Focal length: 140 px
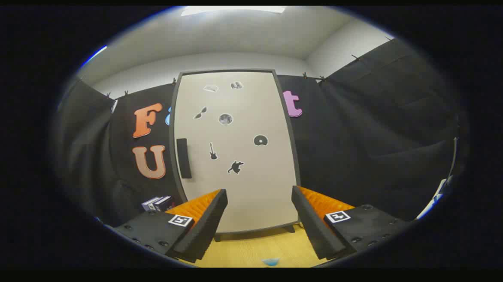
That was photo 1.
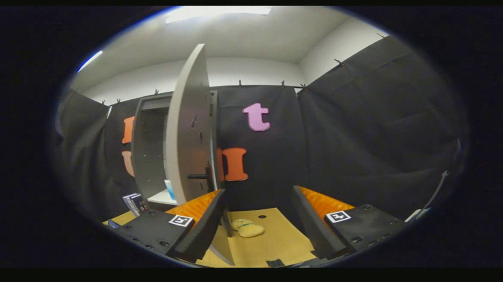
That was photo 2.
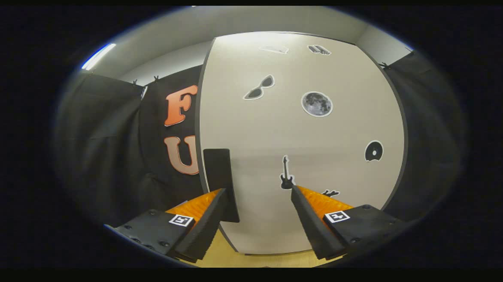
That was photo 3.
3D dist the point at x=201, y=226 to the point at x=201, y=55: 209.7 cm
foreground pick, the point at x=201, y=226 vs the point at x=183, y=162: the point at x=201, y=226
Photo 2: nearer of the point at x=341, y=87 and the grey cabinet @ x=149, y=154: the grey cabinet @ x=149, y=154
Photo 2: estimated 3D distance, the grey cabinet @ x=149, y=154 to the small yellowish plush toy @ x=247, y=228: 69.4 cm
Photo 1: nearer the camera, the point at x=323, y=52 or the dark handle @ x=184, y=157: the dark handle @ x=184, y=157
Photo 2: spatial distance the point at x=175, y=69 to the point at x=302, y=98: 208.5 cm
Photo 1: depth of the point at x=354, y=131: 90.7 cm
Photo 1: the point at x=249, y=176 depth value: 41.6 cm
